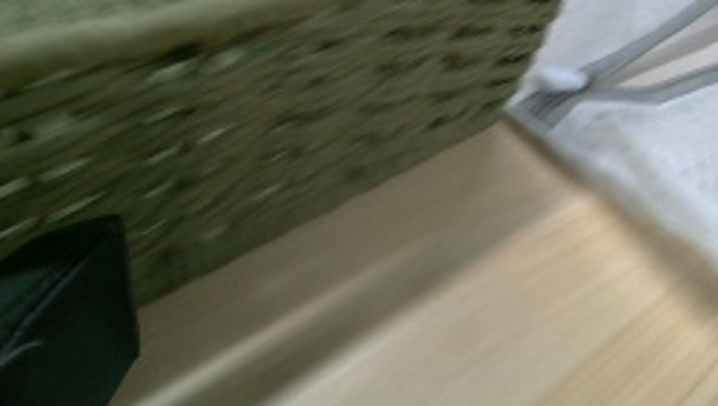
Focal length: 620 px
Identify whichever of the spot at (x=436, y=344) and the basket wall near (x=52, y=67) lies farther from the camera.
The spot at (x=436, y=344)
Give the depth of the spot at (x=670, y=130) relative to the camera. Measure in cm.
22.9cm
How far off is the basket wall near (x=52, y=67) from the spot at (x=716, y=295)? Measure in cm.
18.9cm
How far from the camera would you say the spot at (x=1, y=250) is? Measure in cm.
10.3cm
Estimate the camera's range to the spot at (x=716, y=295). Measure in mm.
187mm
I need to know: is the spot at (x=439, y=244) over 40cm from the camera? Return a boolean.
False
